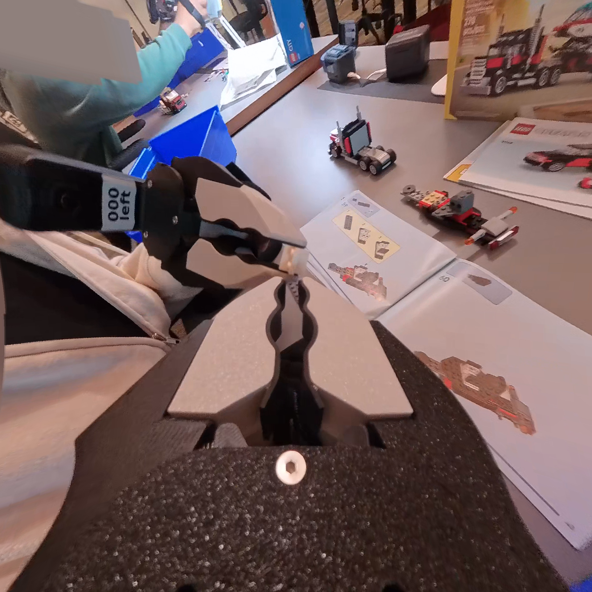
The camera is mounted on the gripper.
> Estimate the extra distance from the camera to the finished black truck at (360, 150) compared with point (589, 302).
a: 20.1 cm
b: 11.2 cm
a: 20.1 cm
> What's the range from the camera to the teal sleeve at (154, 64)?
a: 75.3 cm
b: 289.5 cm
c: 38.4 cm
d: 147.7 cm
a: 75.3 cm
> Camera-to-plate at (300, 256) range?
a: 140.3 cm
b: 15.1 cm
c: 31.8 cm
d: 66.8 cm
b: 15.1 cm
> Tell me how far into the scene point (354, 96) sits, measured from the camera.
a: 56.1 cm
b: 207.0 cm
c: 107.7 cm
a: 56.1 cm
